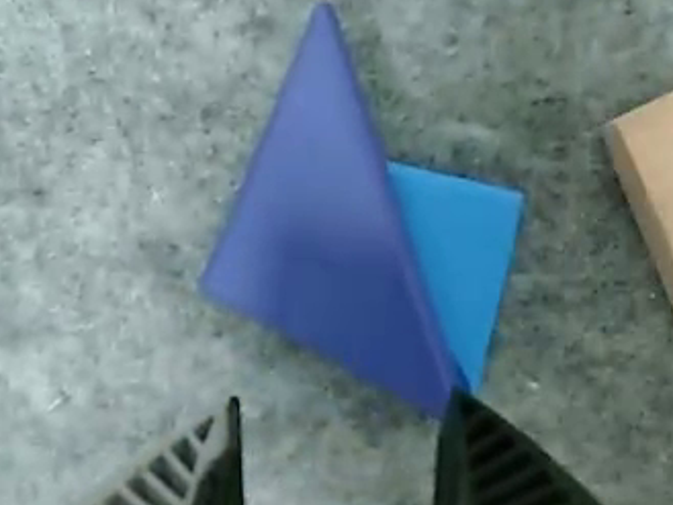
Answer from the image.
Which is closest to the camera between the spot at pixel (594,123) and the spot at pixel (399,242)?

the spot at pixel (399,242)

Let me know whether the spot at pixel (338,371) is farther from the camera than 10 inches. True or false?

false

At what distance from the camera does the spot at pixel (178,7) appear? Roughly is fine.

approx. 6 inches

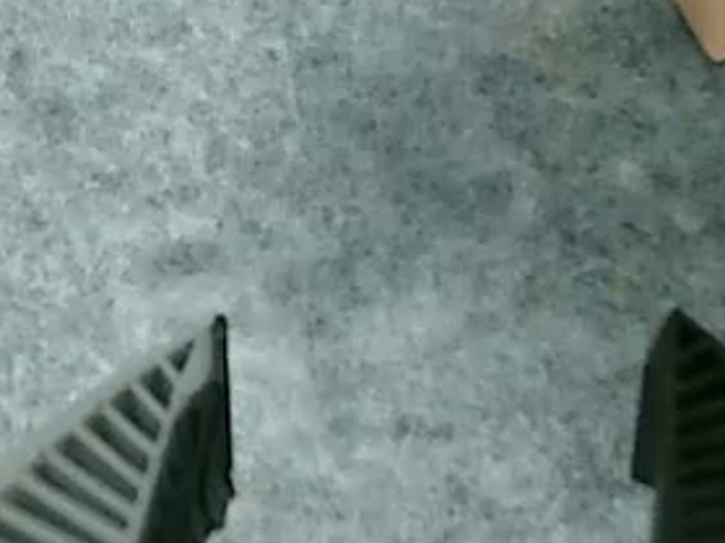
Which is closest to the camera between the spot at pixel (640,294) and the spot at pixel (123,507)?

the spot at pixel (123,507)

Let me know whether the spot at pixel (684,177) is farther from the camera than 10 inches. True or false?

false

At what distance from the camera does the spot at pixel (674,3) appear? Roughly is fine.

approx. 6 inches

